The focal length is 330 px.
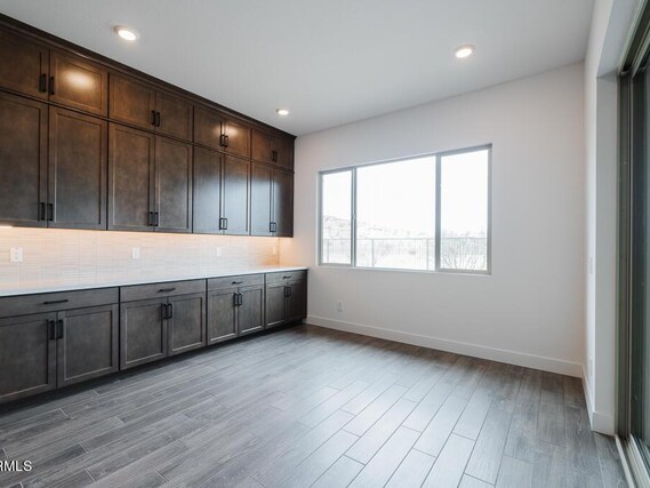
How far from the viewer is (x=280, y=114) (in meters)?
4.29

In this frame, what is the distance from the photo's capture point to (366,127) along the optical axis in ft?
14.6

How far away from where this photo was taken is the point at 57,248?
2.89m

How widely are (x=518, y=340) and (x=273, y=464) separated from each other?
8.98ft

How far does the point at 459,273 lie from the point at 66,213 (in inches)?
153

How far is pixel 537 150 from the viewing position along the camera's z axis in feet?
10.8

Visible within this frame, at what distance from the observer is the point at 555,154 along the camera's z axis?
3192 mm

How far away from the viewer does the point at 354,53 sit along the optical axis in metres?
2.91

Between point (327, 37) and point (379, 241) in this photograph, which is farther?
point (379, 241)

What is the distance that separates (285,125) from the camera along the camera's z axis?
4677 millimetres

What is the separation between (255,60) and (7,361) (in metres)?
3.08

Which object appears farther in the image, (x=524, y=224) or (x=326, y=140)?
(x=326, y=140)

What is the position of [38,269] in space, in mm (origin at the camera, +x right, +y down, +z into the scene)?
(-2522, 220, 2768)

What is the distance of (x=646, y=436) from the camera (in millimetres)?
1774

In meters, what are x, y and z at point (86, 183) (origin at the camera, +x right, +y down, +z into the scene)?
(-2.12, -0.54, 2.81)

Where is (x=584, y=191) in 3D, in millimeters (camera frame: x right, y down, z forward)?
(2301, -468, 3030)

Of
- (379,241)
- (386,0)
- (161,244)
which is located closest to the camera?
(386,0)

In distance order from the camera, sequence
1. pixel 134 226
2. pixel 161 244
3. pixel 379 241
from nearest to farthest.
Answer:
pixel 134 226
pixel 161 244
pixel 379 241

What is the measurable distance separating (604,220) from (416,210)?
6.93 feet

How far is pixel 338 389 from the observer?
9.04ft

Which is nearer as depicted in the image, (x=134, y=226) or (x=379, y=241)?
(x=134, y=226)

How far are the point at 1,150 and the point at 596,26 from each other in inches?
168

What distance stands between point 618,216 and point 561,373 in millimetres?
1771
